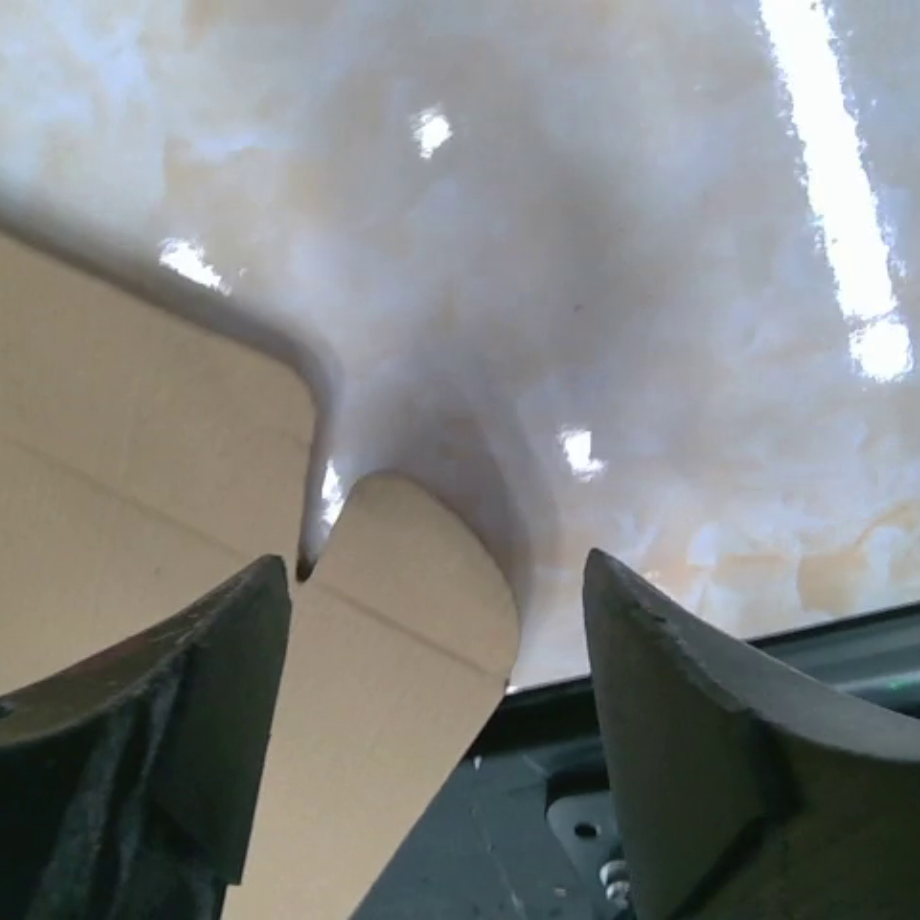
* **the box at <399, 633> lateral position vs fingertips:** Left: 1.2 centimeters
